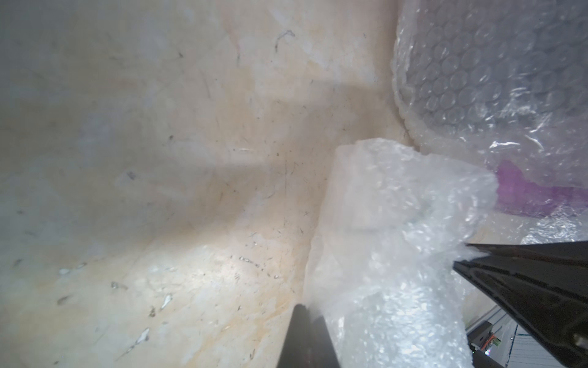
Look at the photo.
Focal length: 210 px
1. Quick one: depth of the surface at (511, 42)?
The depth is 101 millimetres.
2. Quick one: depth of the surface at (207, 94)?
The depth is 109 millimetres.
3. Quick one: depth of the surface at (77, 285)?
The depth is 98 millimetres.
4. Quick one: depth of the surface at (281, 277)?
The depth is 155 millimetres.
5. Quick one: depth of the surface at (147, 161)?
The depth is 102 millimetres.
6. Quick one: depth of the surface at (110, 66)?
The depth is 90 millimetres.
7. Depth estimate for the surface at (123, 85), please.
It's 93 millimetres away.
8. Based on this photo, what's the distance between the surface at (207, 94) and the surface at (123, 85)?
I get 35 millimetres.
